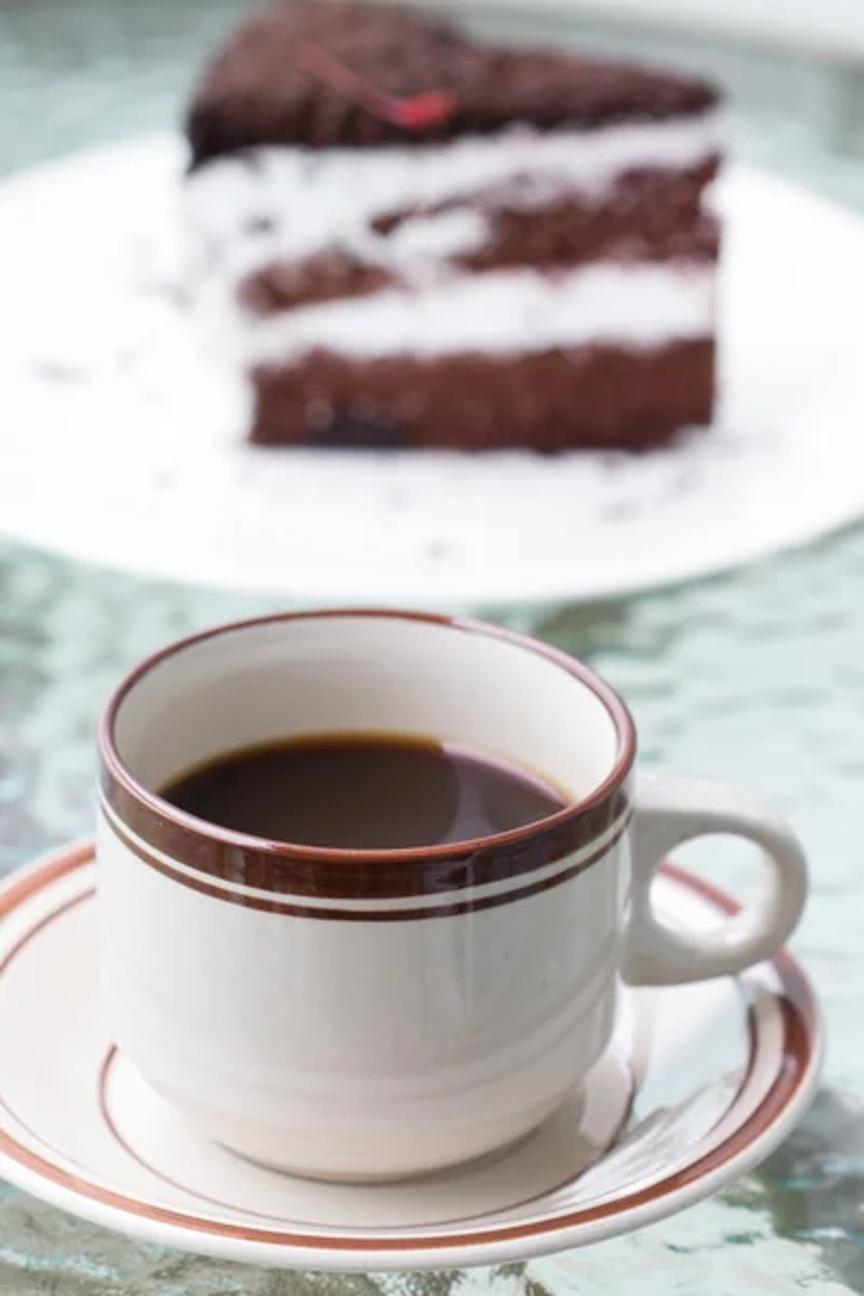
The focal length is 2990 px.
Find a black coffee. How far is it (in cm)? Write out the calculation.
Position in the image: (366, 791)
Edge pixels: (163, 791), (564, 800)
Apparent size = sqrt((564 - 163)^2 + (800 - 791)^2) = 401 px
Actual size: about 6.6 cm
Distance = focal length * actual size / apparent size = 2990 * 6.6 / 401 = 49.2 cm
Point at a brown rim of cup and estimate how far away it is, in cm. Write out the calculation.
Position in the image: (351, 862)
Edge pixels: (109, 806), (627, 798)
Apparent size = sqrt((627 - 109)^2 + (806 - 798)^2) = 518 px
Actual size: about 7.7 cm
Distance = focal length * actual size / apparent size = 2990 * 7.7 / 518 = 44.4 cm
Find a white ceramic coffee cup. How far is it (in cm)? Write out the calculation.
Position in the image: (392, 936)
Edge pixels: (106, 916), (800, 871)
Apparent size = sqrt((800 - 106)^2 + (916 - 871)^2) = 695 px
Actual size: about 10.5 cm
Distance = focal length * actual size / apparent size = 2990 * 10.5 / 695 = 45.2 cm
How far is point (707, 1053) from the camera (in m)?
0.489
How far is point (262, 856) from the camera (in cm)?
43.8
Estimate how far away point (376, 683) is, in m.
0.506
